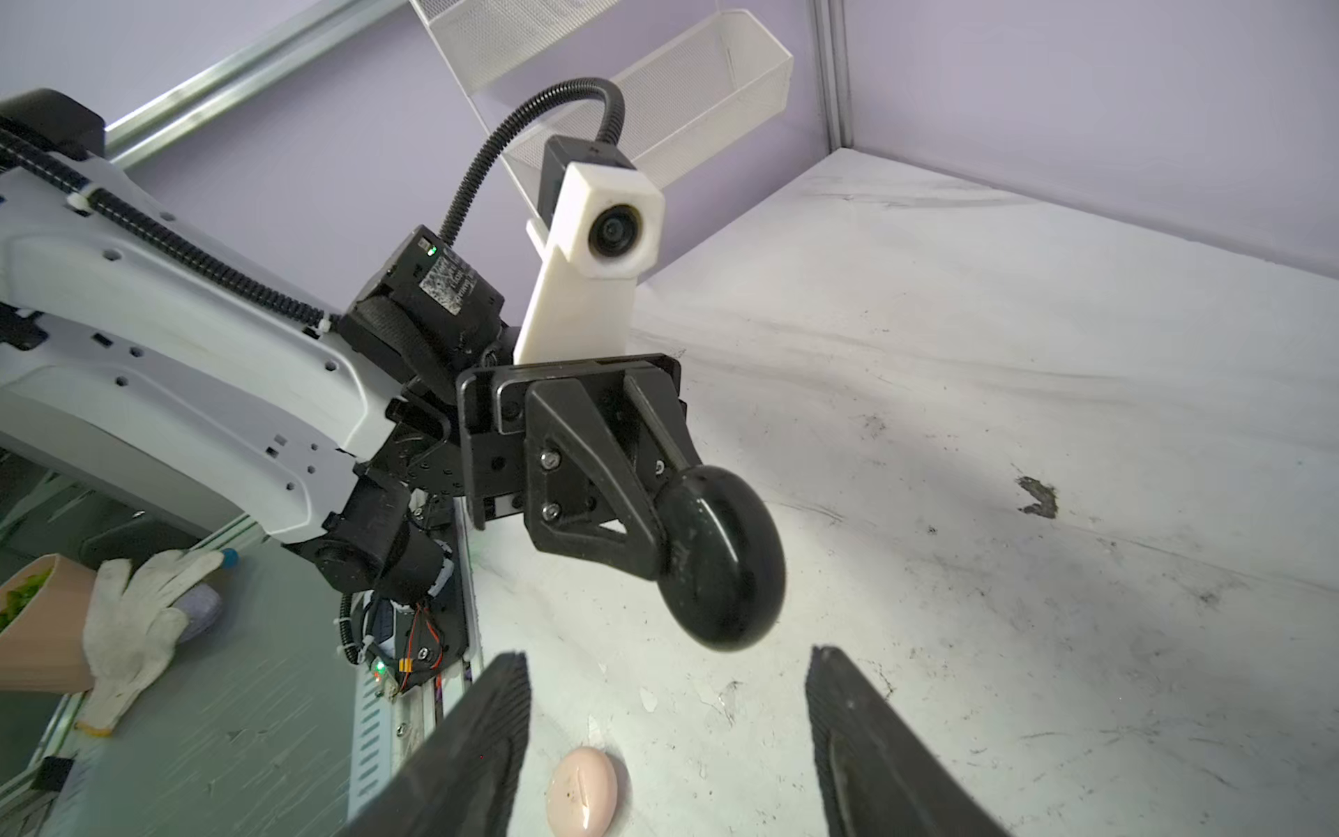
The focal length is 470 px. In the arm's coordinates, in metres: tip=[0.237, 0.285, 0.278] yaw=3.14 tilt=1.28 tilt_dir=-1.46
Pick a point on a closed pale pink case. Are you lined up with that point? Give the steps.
Closed pale pink case: pixel (583, 790)
Going straight down, the gripper lands at: (819, 825)
Gap right in the picture ≈ -0.144 m
Gap up in the picture ≈ 0.022 m
Picture right, in the arm's axes = (cos(yaw), sin(yaw)) = (cos(3.14), sin(3.14)) = (-1.000, 0.002)
Picture up, in the arm's axes = (-sin(yaw), cos(yaw)) = (-0.002, -1.000)
Move = gap right × picture right + gap up × picture up = -0.144 × (-1.000, 0.002) + 0.022 × (-0.002, -1.000) = (0.144, -0.022) m
New position = tip + move = (0.237, 0.285) + (0.144, -0.022) = (0.381, 0.263) m
Distance to move = √(0.144² + (-0.022)²) = 0.146 m
Lined up (within 0.02 m)? 0.146 ≥ 0.02, so no
